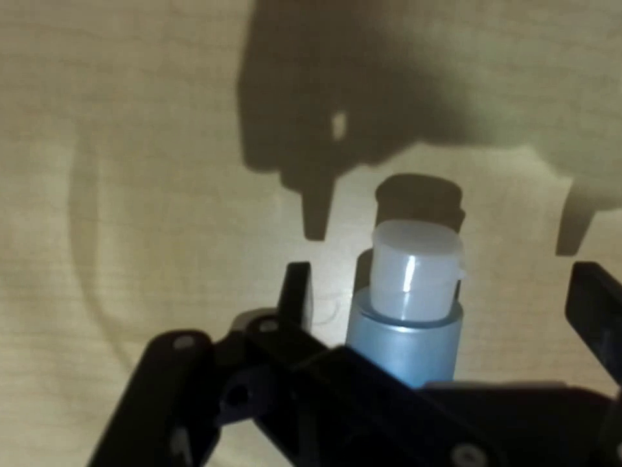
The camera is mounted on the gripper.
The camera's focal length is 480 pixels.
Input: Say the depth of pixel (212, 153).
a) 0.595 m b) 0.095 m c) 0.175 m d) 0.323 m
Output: c) 0.175 m
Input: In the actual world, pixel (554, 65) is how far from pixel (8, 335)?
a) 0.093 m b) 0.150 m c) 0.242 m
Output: c) 0.242 m
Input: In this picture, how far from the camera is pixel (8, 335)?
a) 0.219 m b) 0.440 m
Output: a) 0.219 m
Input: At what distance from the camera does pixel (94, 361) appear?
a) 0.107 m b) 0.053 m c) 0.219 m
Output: c) 0.219 m
